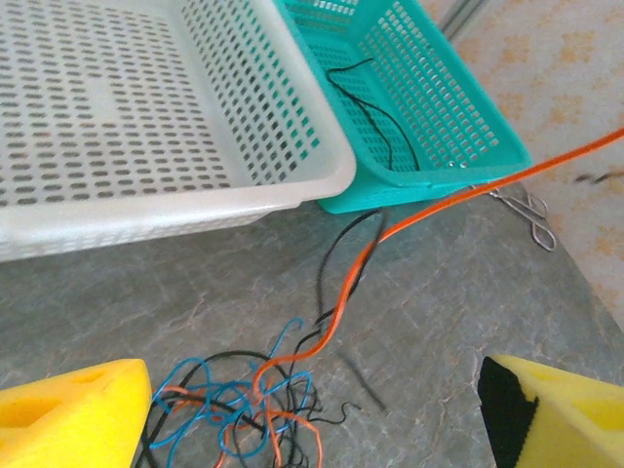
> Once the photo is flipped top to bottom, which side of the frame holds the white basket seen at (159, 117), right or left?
Left.
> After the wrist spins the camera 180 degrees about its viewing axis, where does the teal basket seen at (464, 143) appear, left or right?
Left.
